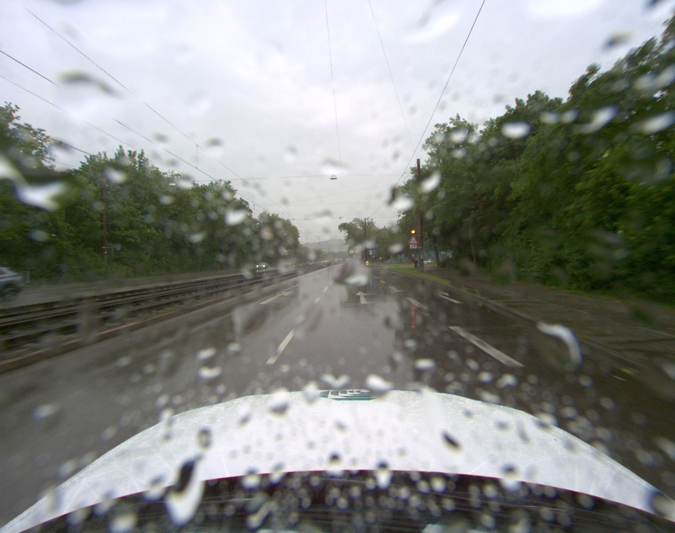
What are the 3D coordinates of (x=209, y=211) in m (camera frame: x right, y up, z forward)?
(-21.87, 9.42, 59.81)

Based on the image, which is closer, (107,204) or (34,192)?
(34,192)

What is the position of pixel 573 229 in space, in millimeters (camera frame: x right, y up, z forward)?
(9137, 1405, 13354)

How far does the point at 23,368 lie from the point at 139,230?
45980 millimetres

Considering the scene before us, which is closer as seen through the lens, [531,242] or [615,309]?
[615,309]

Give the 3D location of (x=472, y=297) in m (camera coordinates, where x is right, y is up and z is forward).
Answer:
(5.49, -1.25, 14.24)

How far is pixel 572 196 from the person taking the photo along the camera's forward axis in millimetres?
13569

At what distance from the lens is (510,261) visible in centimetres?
2160

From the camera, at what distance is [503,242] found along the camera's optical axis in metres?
23.2

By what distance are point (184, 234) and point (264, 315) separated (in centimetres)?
4710

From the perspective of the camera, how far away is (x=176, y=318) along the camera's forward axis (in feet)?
31.7

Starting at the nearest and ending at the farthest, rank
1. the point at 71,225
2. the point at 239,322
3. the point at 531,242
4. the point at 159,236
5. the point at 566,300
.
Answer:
the point at 239,322, the point at 566,300, the point at 531,242, the point at 71,225, the point at 159,236

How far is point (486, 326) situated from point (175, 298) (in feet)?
40.6

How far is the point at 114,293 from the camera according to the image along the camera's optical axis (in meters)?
17.0

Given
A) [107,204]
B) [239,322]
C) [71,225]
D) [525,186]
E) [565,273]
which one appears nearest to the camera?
[239,322]

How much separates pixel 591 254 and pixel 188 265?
54493 mm

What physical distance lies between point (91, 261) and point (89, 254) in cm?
237

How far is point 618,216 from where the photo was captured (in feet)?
35.1

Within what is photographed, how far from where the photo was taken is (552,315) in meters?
8.80

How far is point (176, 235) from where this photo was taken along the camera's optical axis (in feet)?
176

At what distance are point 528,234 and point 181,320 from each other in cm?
1793

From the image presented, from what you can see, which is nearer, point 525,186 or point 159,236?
point 525,186

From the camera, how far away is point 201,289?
1736cm
